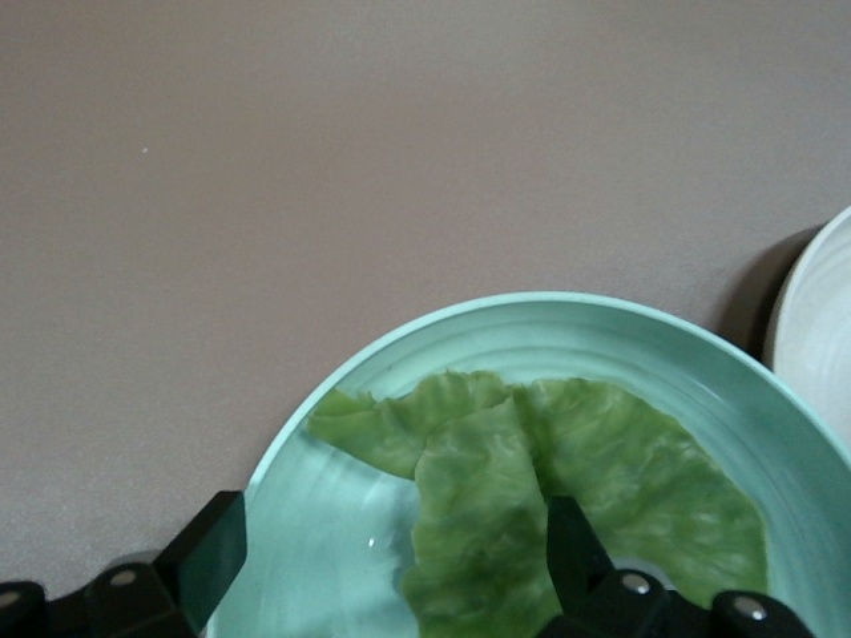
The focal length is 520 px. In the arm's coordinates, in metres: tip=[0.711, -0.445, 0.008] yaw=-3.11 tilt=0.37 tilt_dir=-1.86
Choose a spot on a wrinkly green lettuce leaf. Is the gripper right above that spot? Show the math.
Wrinkly green lettuce leaf: at (488, 448)
Where the gripper would land: (396, 518)
Offset right in the picture ≈ 0.027 m
Offset up in the picture ≈ 0.021 m
Picture right, in the arm's axes = (cos(yaw), sin(yaw)) = (cos(-3.11), sin(-3.11)) = (-1.000, -0.032)
Picture up, in the arm's axes = (-sin(yaw), cos(yaw)) = (0.032, -1.000)
Move = offset right · picture right + offset up · picture up = 0.027 · (-1.000, -0.032) + 0.021 · (0.032, -1.000) = (-0.026, -0.022) m
Target = tip + move = (0.711, -0.445) + (-0.026, -0.022) = (0.685, -0.467) m
Length of the move = √((-0.026)² + (-0.022)²) = 0.034 m
Lined up (within 0.02 m)? 0.034 ≥ 0.02, so no
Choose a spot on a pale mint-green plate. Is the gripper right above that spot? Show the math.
Pale mint-green plate: at (329, 519)
Where the gripper would land: (396, 518)
Offset right in the picture ≈ -0.021 m
Offset up in the picture ≈ 0.001 m
Picture right, in the arm's axes = (cos(yaw), sin(yaw)) = (cos(-3.11), sin(-3.11)) = (-1.000, -0.032)
Picture up, in the arm's axes = (-sin(yaw), cos(yaw)) = (0.032, -1.000)
Move = offset right · picture right + offset up · picture up = -0.021 · (-1.000, -0.032) + 0.001 · (0.032, -1.000) = (0.021, 0.000) m
Target = tip + move = (0.711, -0.445) + (0.021, 0.000) = (0.732, -0.445) m
Length of the move = √(0.021² + 0.000²) = 0.021 m
Lined up (within 0.02 m)? 0.021 ≥ 0.02, so no
